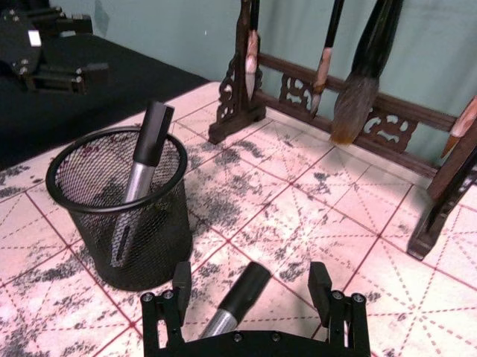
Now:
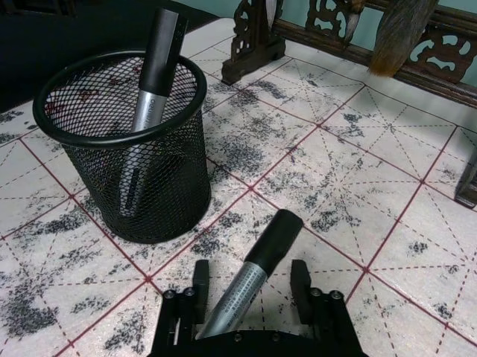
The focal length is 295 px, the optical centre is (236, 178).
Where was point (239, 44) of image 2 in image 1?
[224, 111]
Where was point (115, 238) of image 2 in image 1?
[105, 286]
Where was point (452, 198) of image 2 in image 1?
[404, 252]
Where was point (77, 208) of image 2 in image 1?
[72, 257]
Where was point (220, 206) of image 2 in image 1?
[200, 257]
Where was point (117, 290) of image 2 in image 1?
[103, 335]
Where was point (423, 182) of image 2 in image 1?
[380, 236]
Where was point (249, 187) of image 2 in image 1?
[226, 240]
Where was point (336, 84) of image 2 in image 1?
[309, 145]
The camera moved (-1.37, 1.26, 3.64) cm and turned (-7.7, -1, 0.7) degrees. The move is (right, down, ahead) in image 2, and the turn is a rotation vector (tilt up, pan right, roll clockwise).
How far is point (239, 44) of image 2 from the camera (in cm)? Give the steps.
Same point in image 1: (224, 111)
Lens distortion: small
Corrected for the turn = (224, 111) rotated by (7.7, 1, -0.7) degrees = (228, 68)
Shift in y = 68 - 44 = 24 px
Pixels from centre = 68 - 178 = -110 px
Depth = (focal length × move down - pixels from centre × move ahead) / shift = (295 × 1.26 - (-110) × 3.64) / 24 = (371.7 - (-400.4)) / 24 = 772.1 / 24 = 32.2 cm
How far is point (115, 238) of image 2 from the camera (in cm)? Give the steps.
Same point in image 1: (105, 286)
Lens distortion: small
Corrected for the turn = (105, 286) rotated by (7.7, 1, -0.7) degrees = (117, 244)
Shift in y = 244 - 238 = 6 px, too small to triangulate
Depth ≈ 20.5 cm
